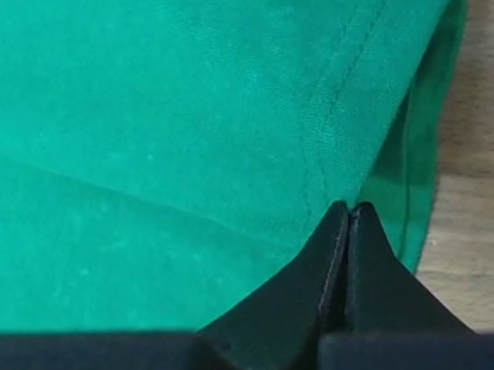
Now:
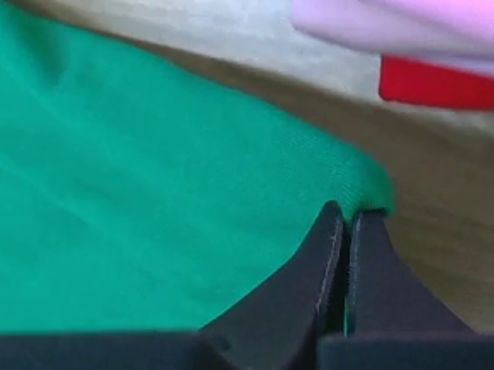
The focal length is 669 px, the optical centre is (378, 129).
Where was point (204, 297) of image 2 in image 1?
[143, 147]
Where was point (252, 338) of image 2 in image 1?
on the gripper
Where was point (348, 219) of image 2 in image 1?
on the gripper
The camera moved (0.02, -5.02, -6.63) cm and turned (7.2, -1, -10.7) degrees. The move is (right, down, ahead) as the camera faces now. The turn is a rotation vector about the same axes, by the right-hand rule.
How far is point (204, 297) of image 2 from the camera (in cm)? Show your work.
In image 1: (143, 147)
Lens distortion: small
With the camera's turn undone = (143, 147) rotated by (-7.2, 1, 10.7) degrees = (147, 188)
Parallax in y = 188 - 297 = -109 px
Pixels from centre = 188 - 129 = 59 px
Depth = (focal length * move down - pixels from centre * move ahead) / parallax = (669 * (-5.02) - 59 * (-6.63)) / (-109) = (-3358.38 - (-391.17)) / (-109) = -2967.21 / (-109) = 27.2 cm
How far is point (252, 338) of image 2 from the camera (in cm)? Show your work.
In image 1: it moves with the camera, so can't triangulate
Depth by eye ≈ 7.7 cm
